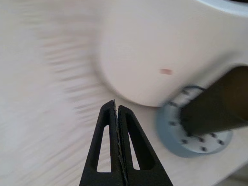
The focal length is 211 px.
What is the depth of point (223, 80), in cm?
26.0
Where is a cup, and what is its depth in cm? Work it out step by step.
Location: (227, 101)
Opposite edges: (221, 77), (232, 128)
Span in the image = √((232 − 221)² + (128 − 77)²) = 52 px
Physical span ≈ 6.9 cm
Depth = focal length × physical span ÷ span in the image = 211 × 6.9 ÷ 52 = 28.0 cm
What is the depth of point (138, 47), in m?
0.282
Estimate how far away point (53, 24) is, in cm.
44.1
